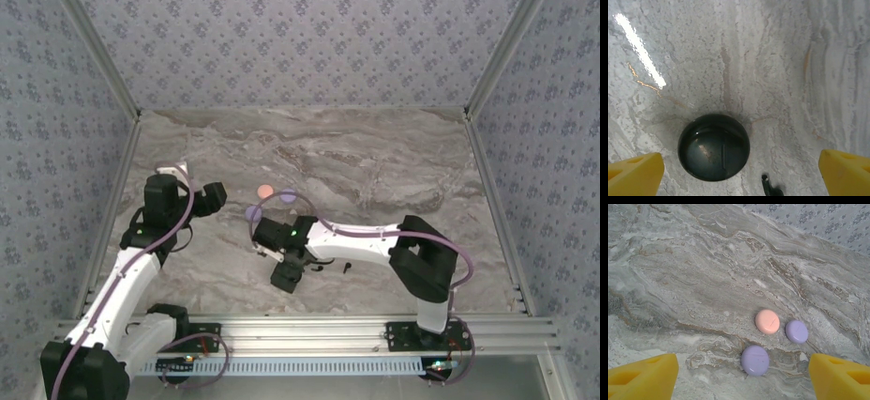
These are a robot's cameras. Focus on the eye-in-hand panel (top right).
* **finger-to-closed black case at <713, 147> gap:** 0.022 metres
